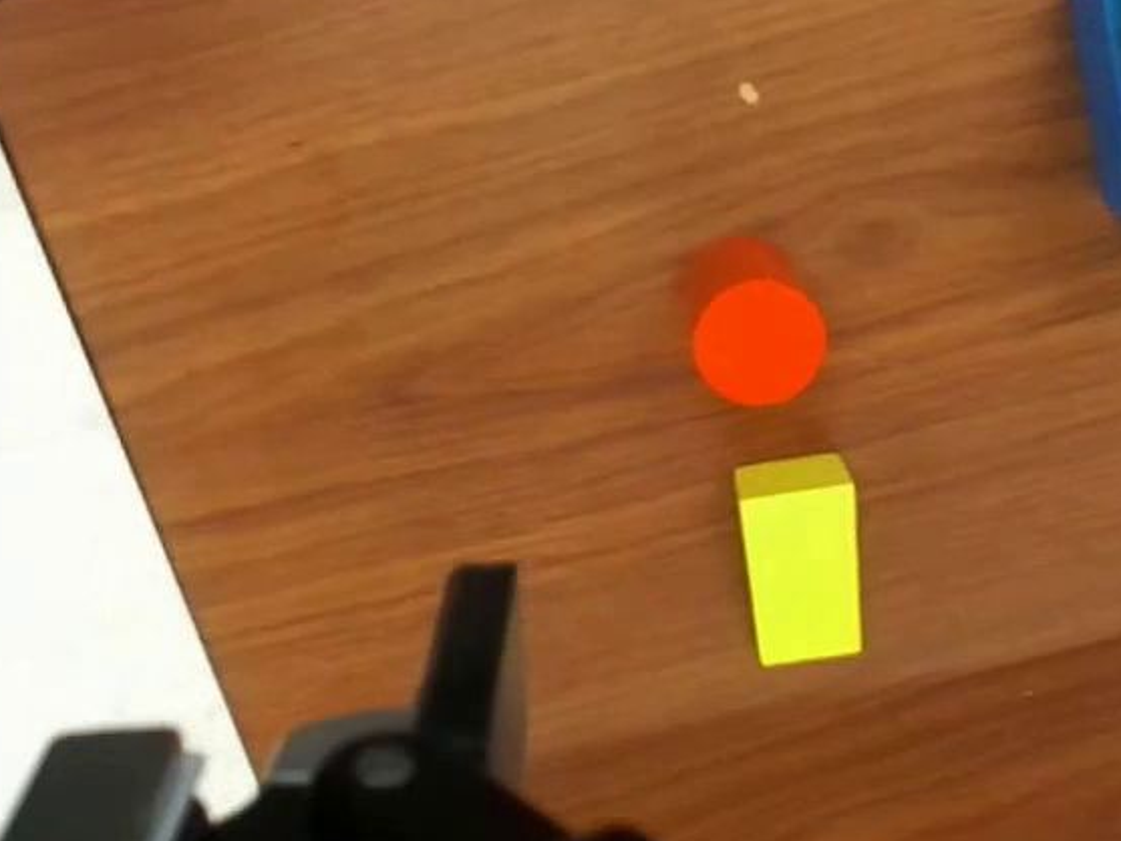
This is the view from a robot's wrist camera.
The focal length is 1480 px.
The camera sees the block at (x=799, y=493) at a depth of 38.5 cm.
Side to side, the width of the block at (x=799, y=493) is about 2.9 cm.
